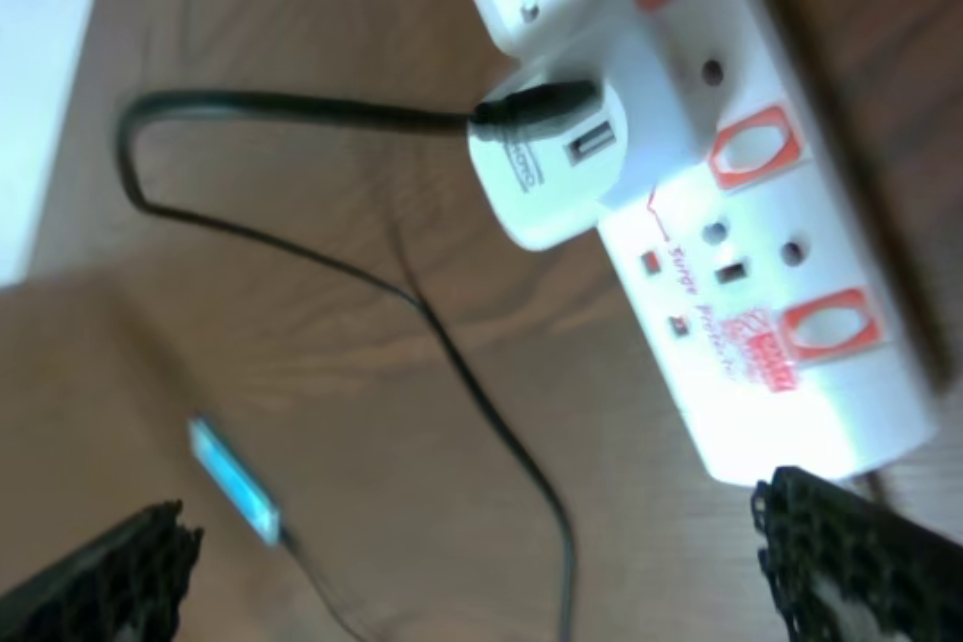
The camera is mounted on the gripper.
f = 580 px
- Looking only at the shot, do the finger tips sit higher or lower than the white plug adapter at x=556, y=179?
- Lower
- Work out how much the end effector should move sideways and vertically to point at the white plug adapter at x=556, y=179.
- Right: 2.9 centimeters; up: 3.9 centimeters
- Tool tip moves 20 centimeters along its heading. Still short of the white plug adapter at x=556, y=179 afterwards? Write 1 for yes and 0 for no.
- 0
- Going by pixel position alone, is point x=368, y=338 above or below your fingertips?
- Above
